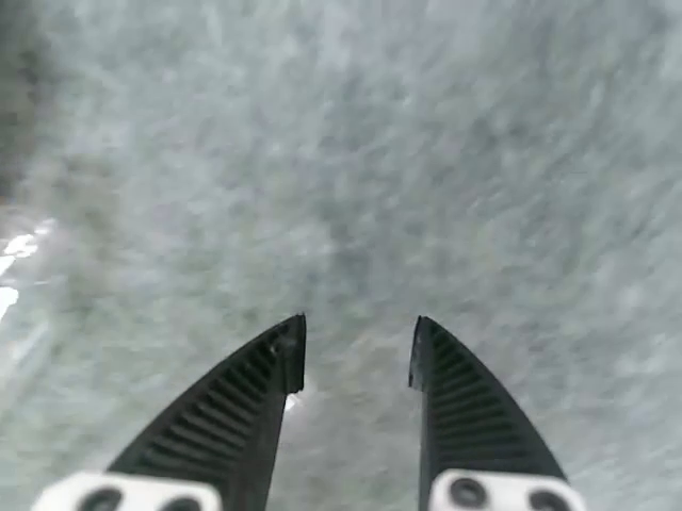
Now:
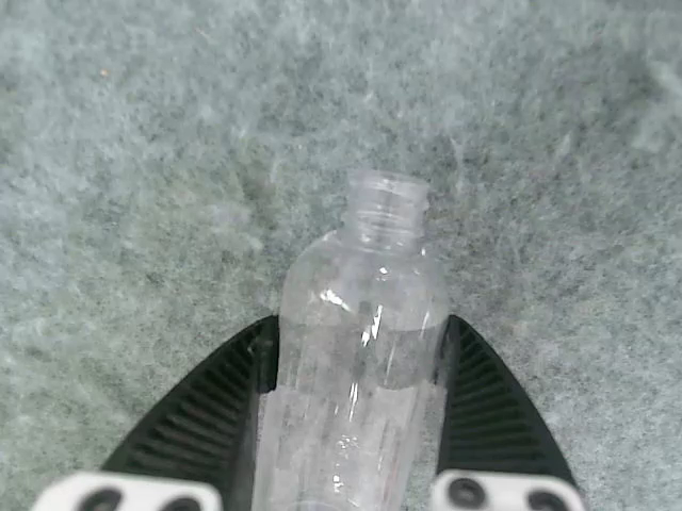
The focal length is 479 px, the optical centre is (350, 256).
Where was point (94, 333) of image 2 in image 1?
hidden
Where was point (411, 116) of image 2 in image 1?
[449, 108]
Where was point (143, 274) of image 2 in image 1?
[241, 313]
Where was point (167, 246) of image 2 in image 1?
[257, 282]
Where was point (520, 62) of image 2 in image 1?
[535, 33]
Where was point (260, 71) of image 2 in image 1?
[307, 105]
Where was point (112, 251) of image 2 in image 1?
[210, 299]
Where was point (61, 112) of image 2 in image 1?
[144, 186]
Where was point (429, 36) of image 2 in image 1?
[448, 34]
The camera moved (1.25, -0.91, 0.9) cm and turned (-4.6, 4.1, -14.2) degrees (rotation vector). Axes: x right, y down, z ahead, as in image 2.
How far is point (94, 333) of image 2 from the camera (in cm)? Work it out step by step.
Same point in image 1: hidden, so can't triangulate
Depth ~ 13.9 cm
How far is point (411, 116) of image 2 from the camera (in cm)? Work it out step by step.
Same point in image 1: (449, 108)
Lens distortion: small
Corrected for the turn = (449, 108) rotated by (4.6, -4.1, 14.2) degrees = (454, 93)
Shift in x = 454 - 411 = 43 px
Pixels from centre = 454 - 350 = 104 px
Depth = (focal length * move right - pixels from centre * move ahead) / shift = (479 * 1.25 - 104 * 0.9) / 43 = (598.75 - 93.6) / 43 = 505.15 / 43 = 11.7 cm
